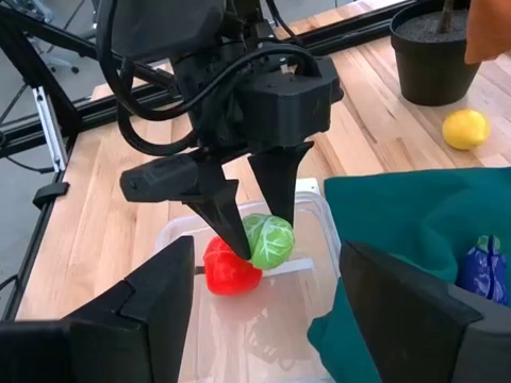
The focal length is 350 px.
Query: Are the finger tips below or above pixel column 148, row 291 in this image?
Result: Above.
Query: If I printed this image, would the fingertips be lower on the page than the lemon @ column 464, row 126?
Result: Yes.
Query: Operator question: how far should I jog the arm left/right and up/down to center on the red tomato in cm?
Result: Left by 1.0 cm / down by 12.6 cm.
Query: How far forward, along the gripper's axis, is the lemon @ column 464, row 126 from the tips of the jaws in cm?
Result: 28.6 cm.
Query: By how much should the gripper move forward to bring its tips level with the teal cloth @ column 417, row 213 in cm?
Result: 23.0 cm.
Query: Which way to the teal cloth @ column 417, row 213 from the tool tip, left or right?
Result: Right.
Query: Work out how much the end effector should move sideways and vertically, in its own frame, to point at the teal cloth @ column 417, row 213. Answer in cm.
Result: Right by 18.1 cm / down by 8.6 cm.
